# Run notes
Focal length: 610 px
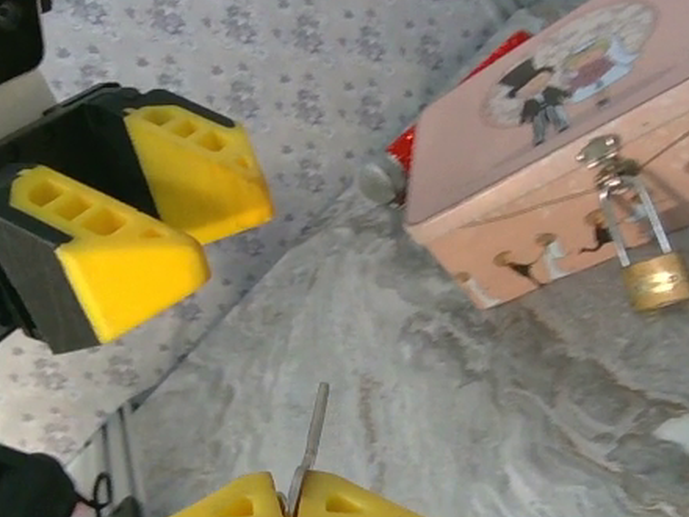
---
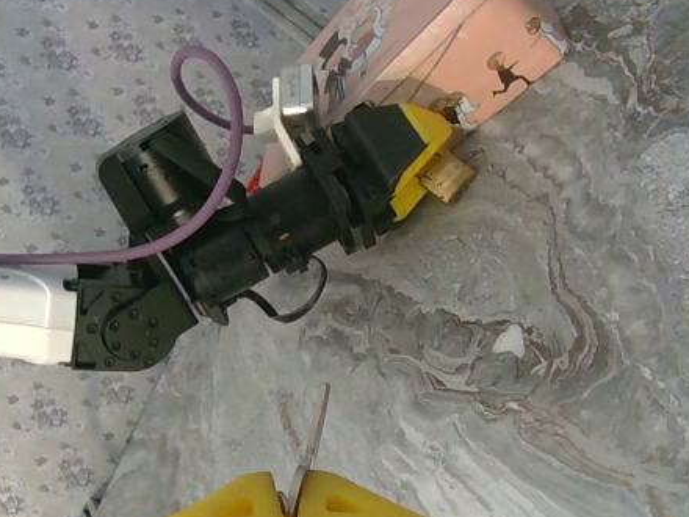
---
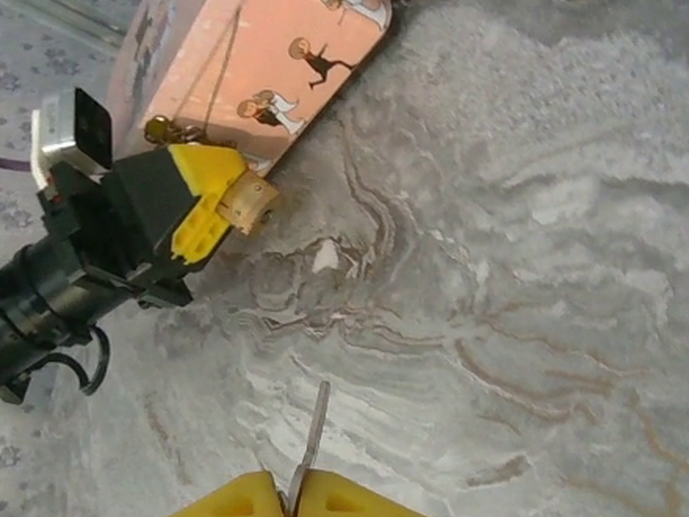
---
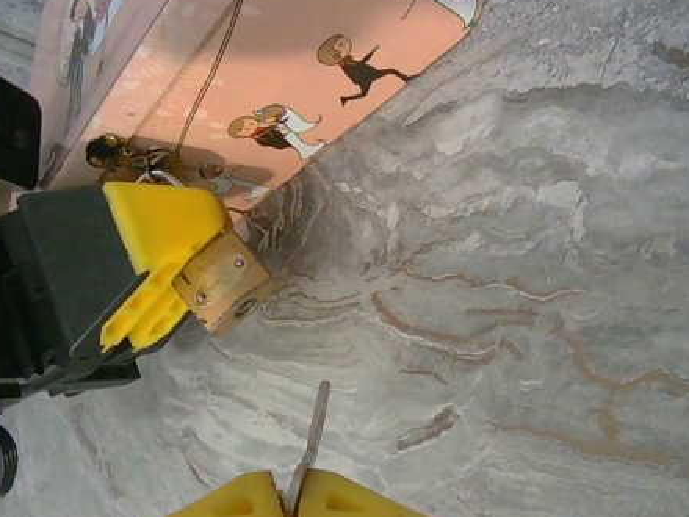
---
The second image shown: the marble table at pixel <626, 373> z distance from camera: 11 in
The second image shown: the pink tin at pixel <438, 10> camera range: 16 in
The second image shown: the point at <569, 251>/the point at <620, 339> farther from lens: The point at <569, 251>
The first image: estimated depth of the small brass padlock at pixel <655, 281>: 13 in
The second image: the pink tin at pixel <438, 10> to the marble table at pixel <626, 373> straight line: 10 in
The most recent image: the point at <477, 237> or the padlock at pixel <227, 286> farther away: The padlock at pixel <227, 286>
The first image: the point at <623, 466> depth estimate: 11 in
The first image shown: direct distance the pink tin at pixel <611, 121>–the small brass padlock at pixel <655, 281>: 3 in
